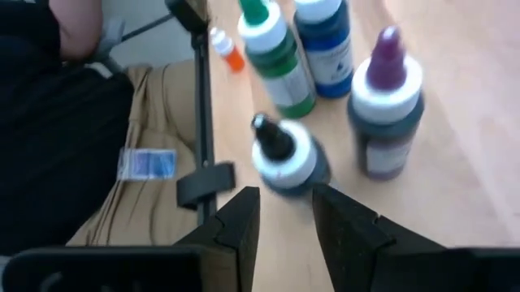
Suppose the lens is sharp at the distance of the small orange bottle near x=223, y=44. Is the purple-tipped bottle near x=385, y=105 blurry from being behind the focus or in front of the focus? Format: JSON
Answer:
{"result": "in front of the focus"}
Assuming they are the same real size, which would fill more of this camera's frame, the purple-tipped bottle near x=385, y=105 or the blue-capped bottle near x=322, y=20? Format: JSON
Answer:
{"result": "the purple-tipped bottle"}
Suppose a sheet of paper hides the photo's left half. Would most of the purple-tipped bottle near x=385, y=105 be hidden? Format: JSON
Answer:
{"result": "no"}
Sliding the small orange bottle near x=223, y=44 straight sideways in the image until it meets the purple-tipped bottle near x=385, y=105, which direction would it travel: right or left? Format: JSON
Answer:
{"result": "right"}
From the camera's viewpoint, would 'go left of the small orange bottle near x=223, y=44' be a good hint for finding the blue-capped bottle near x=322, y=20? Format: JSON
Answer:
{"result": "no"}
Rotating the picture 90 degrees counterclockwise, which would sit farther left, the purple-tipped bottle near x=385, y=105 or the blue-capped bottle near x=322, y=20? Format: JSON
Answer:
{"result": "the blue-capped bottle"}
